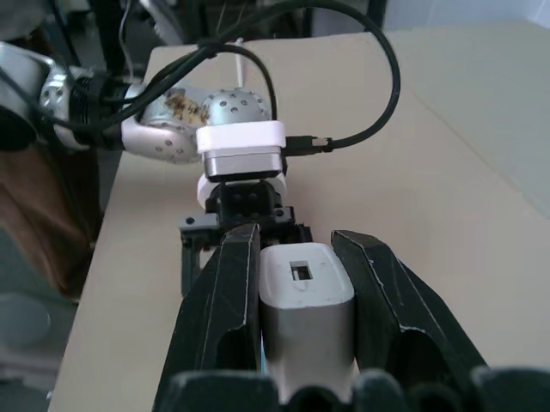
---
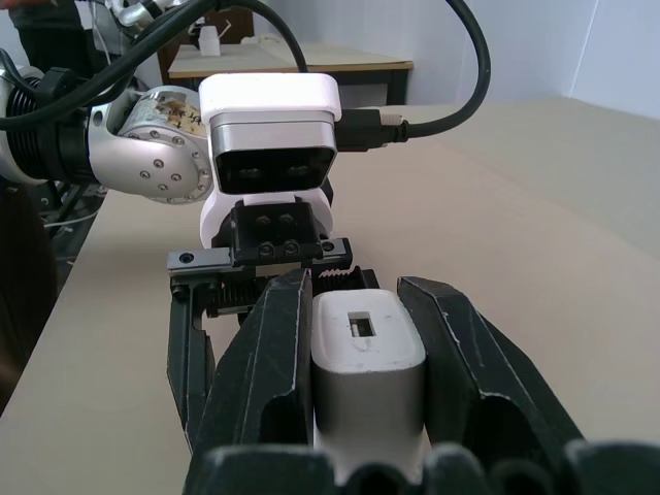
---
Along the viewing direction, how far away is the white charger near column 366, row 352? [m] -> 0.076
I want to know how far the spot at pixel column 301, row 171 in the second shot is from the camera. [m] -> 0.151
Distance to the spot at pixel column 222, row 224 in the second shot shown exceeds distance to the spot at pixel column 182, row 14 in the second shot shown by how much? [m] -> 0.046
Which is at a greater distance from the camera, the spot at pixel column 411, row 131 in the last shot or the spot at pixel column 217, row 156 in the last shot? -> spot at pixel column 411, row 131 in the last shot
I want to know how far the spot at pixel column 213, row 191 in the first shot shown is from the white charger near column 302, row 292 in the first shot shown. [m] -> 0.179
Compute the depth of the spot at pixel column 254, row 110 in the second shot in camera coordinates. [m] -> 0.126
